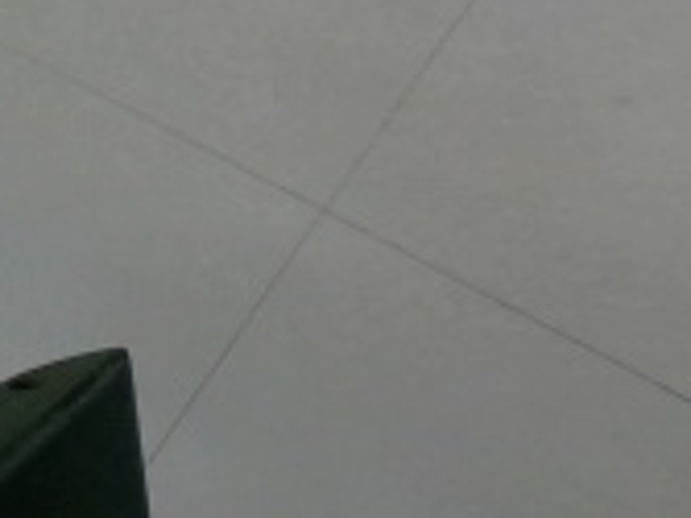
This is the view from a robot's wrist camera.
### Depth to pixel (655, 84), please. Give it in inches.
That's 7.5in.

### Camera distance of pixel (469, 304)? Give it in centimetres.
I'd say 17.6cm.

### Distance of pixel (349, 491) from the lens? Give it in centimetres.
Around 16.4cm.

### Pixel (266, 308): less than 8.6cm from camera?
no

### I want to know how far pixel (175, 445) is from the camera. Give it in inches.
It's 6.8in away.

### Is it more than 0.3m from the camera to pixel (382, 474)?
no

